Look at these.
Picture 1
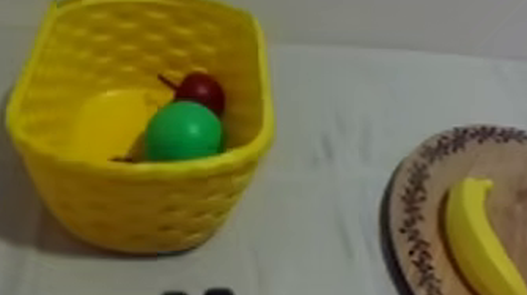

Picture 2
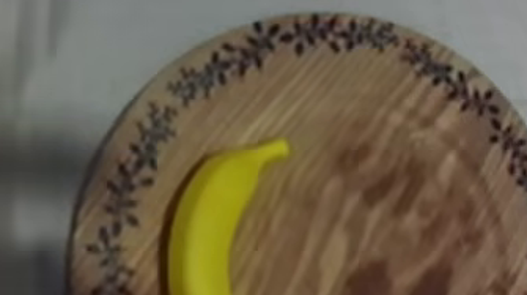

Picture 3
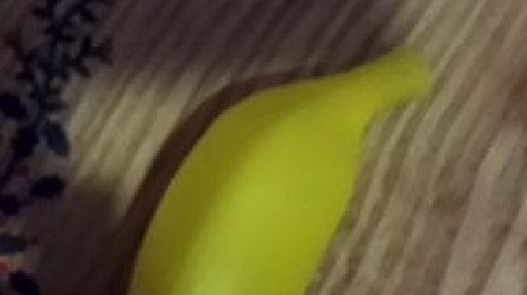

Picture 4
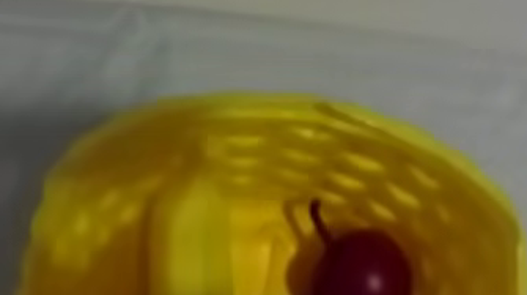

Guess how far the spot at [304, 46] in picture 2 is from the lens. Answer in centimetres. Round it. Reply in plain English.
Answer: Along the camera's viewing axis, the spot at [304, 46] in picture 2 is 42 centimetres out.
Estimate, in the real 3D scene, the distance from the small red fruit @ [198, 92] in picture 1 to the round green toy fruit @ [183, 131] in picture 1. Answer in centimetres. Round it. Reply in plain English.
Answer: The estimated distance from the round green toy fruit @ [183, 131] in picture 1 to the small red fruit @ [198, 92] in picture 1 is 7 centimetres.
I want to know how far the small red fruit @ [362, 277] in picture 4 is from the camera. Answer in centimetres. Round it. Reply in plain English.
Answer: Along the camera's viewing axis, the small red fruit @ [362, 277] in picture 4 is 29 centimetres out.
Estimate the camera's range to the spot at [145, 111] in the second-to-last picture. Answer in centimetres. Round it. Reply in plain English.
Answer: The spot at [145, 111] in the second-to-last picture appears at a camera distance of 16 centimetres.
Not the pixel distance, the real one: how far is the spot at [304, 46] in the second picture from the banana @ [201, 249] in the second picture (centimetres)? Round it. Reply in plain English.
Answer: Between the spot at [304, 46] in the second picture and the banana @ [201, 249] in the second picture, the distance is 16 centimetres.
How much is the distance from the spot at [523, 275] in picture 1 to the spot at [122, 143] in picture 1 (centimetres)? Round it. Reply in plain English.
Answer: From the spot at [523, 275] in picture 1 to the spot at [122, 143] in picture 1 it is 38 centimetres.
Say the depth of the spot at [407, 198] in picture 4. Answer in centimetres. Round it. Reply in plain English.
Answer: The spot at [407, 198] in picture 4 sits 28 centimetres from the camera.
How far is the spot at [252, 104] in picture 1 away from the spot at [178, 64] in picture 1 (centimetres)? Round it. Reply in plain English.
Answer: The real-world distance between the spot at [252, 104] in picture 1 and the spot at [178, 64] in picture 1 is approximately 15 centimetres.
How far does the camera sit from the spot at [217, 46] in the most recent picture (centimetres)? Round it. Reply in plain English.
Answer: The photo places the spot at [217, 46] in the most recent picture at a depth of 39 centimetres.
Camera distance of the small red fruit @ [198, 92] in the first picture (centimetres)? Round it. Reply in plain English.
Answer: The small red fruit @ [198, 92] in the first picture is at a depth of 55 centimetres.
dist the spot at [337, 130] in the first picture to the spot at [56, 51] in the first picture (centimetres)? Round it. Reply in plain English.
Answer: Measured point to point, the spot at [337, 130] in the first picture and the spot at [56, 51] in the first picture are 28 centimetres apart.
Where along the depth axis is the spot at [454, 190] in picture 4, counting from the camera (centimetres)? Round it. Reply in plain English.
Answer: From the lens, the spot at [454, 190] in picture 4 is about 25 centimetres away.
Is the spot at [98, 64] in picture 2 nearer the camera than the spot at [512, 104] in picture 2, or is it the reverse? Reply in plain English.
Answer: Of the spot at [98, 64] in picture 2 and the spot at [512, 104] in picture 2, the lower depth value goes to the spot at [98, 64] in picture 2.
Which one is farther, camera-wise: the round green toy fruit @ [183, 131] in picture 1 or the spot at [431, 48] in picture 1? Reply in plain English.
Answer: Comparing the round green toy fruit @ [183, 131] in picture 1 with the spot at [431, 48] in picture 1, the object at greater depth is the spot at [431, 48] in picture 1.
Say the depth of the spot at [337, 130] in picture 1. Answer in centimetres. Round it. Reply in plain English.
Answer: The spot at [337, 130] in picture 1 is at a depth of 61 centimetres.
